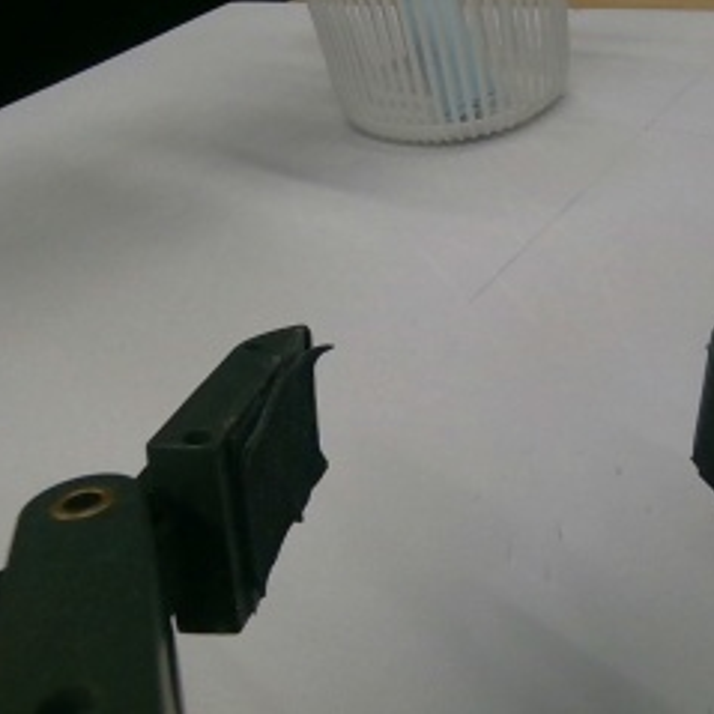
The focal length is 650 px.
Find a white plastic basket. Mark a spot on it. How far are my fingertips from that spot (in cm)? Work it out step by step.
Where the fingertips would meet: pixel (507, 393), depth ≈ 11.2 cm
White plastic basket: pixel (446, 64), depth ≈ 28.1 cm
Forward = object depth - fingertip depth = 28.1 - 11.2 = 16.9 cm
Right of the fingertips ≈ -1.3 cm
Down from the fingertips ≈ -13.3 cm
Distance = √(forward² + right² + down²) = √(16.9² + (-1.3)² + (-13.3)²) = 21.5 cm
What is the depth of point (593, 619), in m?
0.138
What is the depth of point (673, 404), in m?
0.175
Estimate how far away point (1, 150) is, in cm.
43.1
